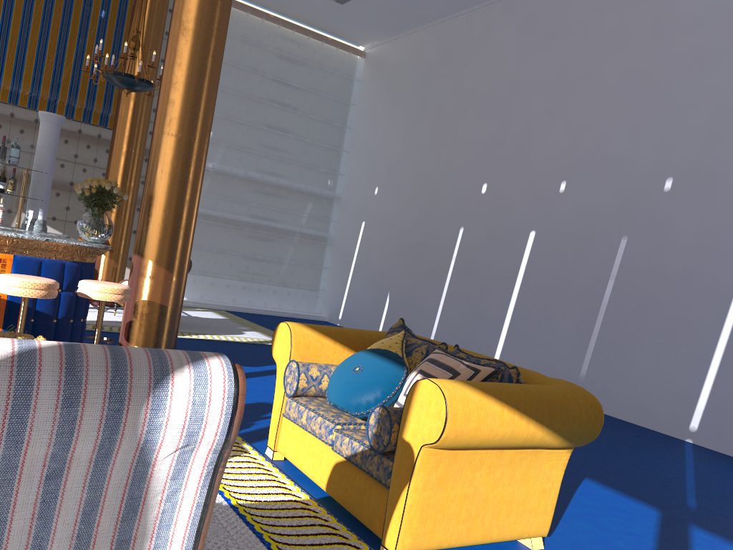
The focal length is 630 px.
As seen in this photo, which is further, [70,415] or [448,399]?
[448,399]

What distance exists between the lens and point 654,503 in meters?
4.30

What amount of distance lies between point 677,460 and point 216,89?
5.37 metres

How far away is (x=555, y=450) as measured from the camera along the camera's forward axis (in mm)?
3070

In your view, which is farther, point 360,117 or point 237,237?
point 360,117

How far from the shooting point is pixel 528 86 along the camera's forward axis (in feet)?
30.7

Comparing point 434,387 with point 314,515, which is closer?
point 434,387

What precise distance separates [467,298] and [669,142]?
3697 millimetres

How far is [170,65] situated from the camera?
18.3 feet

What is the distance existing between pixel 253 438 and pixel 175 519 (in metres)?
2.85

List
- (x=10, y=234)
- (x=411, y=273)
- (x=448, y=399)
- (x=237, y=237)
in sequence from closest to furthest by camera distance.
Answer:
(x=448, y=399), (x=10, y=234), (x=411, y=273), (x=237, y=237)

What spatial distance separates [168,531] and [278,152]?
11.7 m

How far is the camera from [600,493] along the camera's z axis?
430 cm

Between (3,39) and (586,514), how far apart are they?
1075 cm

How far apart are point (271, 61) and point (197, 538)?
12.0 metres

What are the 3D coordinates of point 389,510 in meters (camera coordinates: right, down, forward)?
(0.04, 0.99, 2.75)

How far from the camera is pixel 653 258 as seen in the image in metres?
7.32

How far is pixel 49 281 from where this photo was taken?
175 inches

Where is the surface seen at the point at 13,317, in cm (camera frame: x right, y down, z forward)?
(-279, 27, 483)

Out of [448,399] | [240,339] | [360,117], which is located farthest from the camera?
[360,117]

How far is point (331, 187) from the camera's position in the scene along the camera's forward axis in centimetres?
1338

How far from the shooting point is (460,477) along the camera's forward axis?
2.79 meters

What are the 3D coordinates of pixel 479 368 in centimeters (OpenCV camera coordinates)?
(49, 43, 316)
